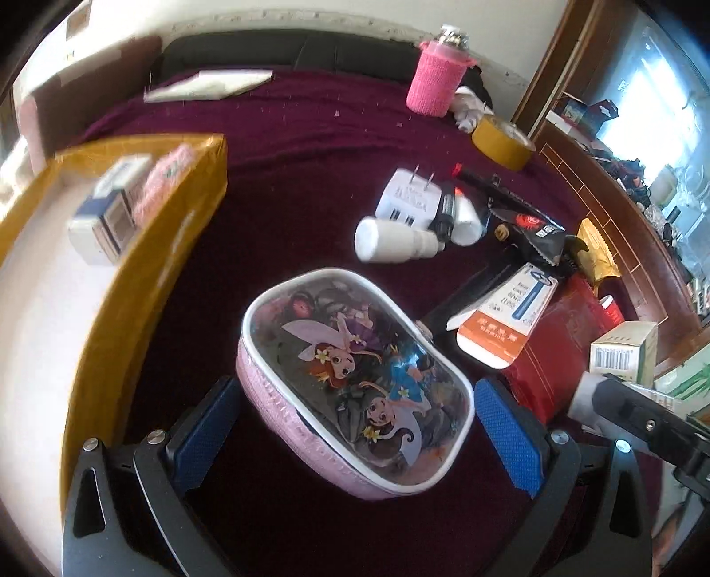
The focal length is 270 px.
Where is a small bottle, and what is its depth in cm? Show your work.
Pixel: (390, 239)
Edge pixels: (397, 262), (399, 222)
Size in pixels = √((399 - 397)² + (262 - 222)²) = 40 px
True size ≈ 2.5 cm
Depth = focal length × true size / size in pixels = 270 × 2.5 / 40 = 16.9 cm
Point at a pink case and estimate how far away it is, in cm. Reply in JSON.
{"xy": [355, 381], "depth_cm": 9.4}
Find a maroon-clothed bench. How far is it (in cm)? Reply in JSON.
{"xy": [310, 146], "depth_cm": 23.0}
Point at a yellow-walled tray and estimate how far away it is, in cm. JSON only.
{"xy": [146, 275], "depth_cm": 9.9}
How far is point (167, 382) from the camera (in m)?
0.10
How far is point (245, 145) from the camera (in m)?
0.21
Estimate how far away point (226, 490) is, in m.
0.08
